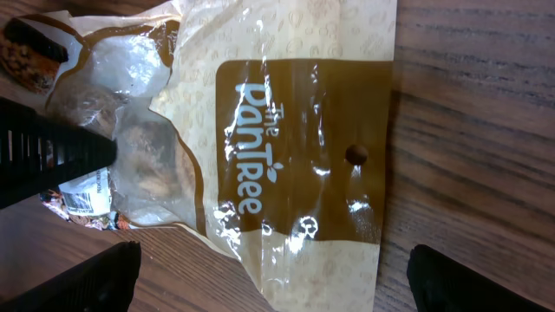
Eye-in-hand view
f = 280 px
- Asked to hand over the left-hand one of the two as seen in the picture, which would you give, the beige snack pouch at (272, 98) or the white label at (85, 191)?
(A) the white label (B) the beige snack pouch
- (A)
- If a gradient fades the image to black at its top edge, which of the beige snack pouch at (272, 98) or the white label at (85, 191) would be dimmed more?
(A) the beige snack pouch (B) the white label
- (A)
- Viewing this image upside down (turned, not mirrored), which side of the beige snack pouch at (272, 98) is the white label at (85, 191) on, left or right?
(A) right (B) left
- (A)
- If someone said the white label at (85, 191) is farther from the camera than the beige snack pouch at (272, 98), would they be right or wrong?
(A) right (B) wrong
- (A)
